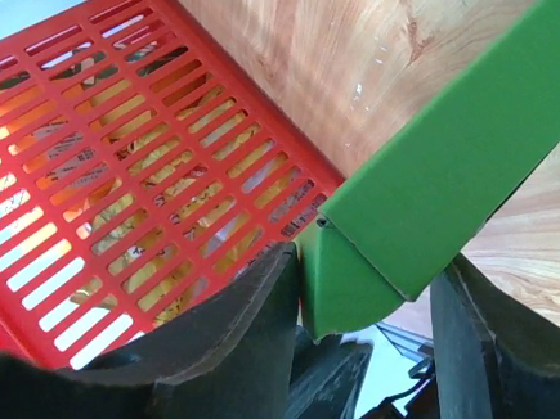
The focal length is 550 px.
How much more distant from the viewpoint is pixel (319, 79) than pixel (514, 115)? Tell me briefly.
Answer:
18.3 cm.
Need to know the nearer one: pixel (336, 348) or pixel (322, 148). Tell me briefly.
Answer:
Pixel (336, 348) is nearer.
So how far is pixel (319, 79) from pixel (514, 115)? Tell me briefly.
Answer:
They're about 19.2 cm apart.
